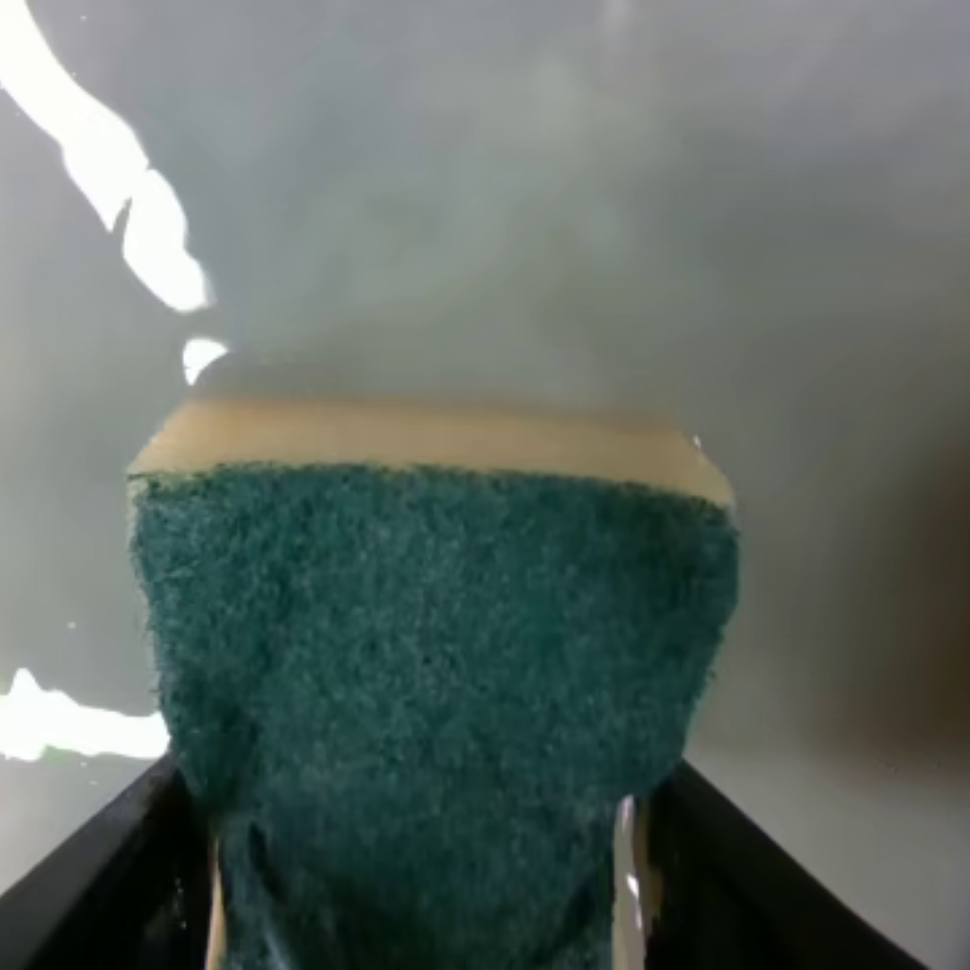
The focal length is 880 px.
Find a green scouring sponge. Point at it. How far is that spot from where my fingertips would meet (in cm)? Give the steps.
Where the fingertips would meet: at (416, 797), depth ≈ 9.5 cm
Green scouring sponge: at (437, 577), depth ≈ 8.2 cm
Forward = object depth - fingertip depth = 8.2 - 9.5 = -1.3 cm
Right of the fingertips ≈ 0.2 cm
Down from the fingertips ≈ -2.5 cm
Straight-line distance = √(forward² + right² + down²) = √((-1.3)² + 0.2² + (-2.5)²) = 2.8 cm
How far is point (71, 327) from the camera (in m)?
0.100
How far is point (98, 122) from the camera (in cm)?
9.4
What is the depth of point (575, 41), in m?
0.091
